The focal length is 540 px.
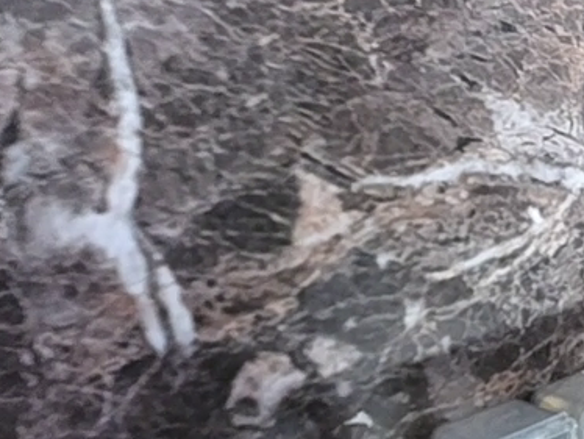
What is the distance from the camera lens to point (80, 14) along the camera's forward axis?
0.10m

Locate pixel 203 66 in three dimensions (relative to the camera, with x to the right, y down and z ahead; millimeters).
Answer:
(-18, -30, 102)

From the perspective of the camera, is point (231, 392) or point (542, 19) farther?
point (542, 19)

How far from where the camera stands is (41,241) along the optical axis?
0.306 feet

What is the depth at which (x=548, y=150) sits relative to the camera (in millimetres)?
121

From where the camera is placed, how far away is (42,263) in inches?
3.66

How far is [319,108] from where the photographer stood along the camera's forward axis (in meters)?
0.11

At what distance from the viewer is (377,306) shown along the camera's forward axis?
4.28 inches

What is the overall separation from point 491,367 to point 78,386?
0.294 ft

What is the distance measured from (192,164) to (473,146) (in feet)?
0.20

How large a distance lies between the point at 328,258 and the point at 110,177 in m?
0.04

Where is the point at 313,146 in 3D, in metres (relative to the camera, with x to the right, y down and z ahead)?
(0.004, -0.015, 0.107)

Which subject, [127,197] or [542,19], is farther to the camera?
[542,19]

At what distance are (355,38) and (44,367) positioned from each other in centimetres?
9.1

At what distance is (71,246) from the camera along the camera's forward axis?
0.310 ft

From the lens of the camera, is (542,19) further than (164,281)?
Yes

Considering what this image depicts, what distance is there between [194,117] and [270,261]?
0.03 meters

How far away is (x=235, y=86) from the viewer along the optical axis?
10.3 centimetres

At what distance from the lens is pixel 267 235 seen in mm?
104

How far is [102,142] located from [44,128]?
12mm

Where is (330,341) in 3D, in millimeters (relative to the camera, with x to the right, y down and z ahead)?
(8, 25, 106)
